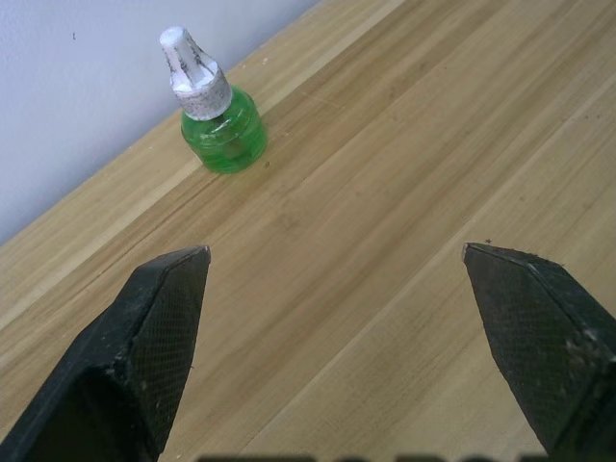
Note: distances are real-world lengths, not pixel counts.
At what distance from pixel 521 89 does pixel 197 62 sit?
0.184 metres

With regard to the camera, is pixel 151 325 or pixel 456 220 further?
pixel 456 220

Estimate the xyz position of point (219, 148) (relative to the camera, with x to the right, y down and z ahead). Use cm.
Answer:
(-5.0, -4.7, 21.8)

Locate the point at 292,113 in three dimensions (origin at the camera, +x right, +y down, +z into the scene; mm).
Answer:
(-10, -77, 248)

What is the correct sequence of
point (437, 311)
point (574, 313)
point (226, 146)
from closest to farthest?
point (574, 313) → point (437, 311) → point (226, 146)

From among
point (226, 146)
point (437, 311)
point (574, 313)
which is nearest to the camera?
point (574, 313)

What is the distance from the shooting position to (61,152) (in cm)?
24.3

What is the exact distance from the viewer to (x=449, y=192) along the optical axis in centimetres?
20.1

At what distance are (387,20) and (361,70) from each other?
5.1 cm

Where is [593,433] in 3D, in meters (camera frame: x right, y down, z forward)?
(0.046, 0.033, 0.060)

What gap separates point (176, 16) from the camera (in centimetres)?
23.9

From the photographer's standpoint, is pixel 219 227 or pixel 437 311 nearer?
pixel 437 311

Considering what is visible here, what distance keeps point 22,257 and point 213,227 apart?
13.3 centimetres

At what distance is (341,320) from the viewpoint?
183 mm

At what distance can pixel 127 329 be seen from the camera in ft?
0.206

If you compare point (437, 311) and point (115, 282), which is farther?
point (115, 282)

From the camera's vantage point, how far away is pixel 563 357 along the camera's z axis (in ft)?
0.210

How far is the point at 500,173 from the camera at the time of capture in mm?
200

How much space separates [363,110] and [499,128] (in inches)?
3.12

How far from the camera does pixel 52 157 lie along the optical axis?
241mm

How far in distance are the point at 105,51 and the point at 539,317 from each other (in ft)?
0.845

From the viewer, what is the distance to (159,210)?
235mm
